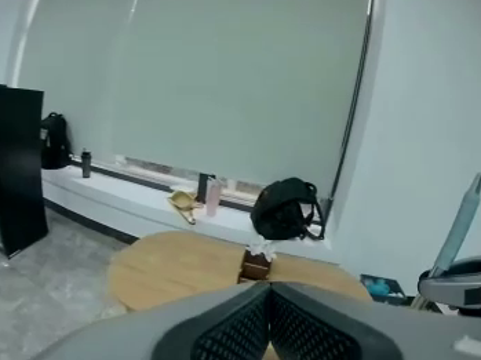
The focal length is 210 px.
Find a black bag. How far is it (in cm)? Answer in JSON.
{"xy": [279, 220], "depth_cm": 115.2}
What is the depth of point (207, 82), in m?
1.270
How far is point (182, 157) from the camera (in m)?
1.406
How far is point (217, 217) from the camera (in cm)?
134.6
